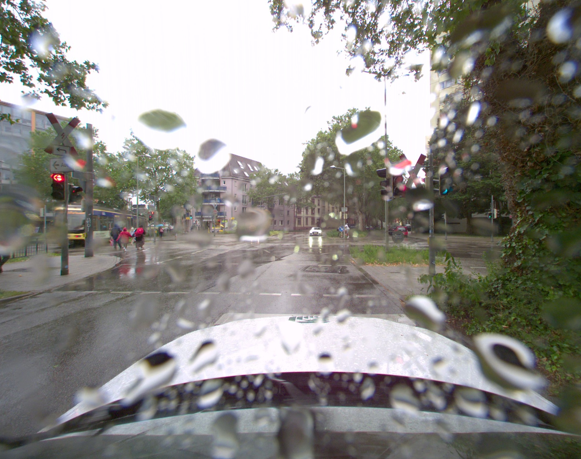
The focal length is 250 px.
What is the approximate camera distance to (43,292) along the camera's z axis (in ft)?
20.6

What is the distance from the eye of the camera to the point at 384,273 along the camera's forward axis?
290 inches

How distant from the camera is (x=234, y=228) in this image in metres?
55.1

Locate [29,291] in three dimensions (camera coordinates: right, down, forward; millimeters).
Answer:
(-6045, 1415, 6139)

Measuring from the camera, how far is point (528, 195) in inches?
903

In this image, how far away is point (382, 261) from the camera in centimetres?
914

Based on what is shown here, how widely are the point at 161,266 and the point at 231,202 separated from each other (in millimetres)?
45896

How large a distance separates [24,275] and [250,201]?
157 feet

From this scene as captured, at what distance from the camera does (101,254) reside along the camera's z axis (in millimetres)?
13998

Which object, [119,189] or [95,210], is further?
[119,189]

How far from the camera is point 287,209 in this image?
70.5 m

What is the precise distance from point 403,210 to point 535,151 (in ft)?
90.4

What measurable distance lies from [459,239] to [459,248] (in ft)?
0.83

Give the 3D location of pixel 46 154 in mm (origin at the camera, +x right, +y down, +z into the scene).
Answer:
(-7527, -2304, 8027)

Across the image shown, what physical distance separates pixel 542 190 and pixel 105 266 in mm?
34769

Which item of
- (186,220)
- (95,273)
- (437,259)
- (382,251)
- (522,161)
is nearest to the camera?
(95,273)

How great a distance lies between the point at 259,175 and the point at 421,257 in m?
47.8

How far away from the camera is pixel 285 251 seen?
13.5 meters

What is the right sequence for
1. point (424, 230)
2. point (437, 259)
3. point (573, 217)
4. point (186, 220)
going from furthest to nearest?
point (186, 220), point (424, 230), point (573, 217), point (437, 259)

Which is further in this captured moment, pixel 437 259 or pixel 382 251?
pixel 382 251

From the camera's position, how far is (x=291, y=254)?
38.3ft

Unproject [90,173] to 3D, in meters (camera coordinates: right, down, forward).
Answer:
(-6.54, -1.84, 8.46)

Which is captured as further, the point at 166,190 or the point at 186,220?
the point at 186,220
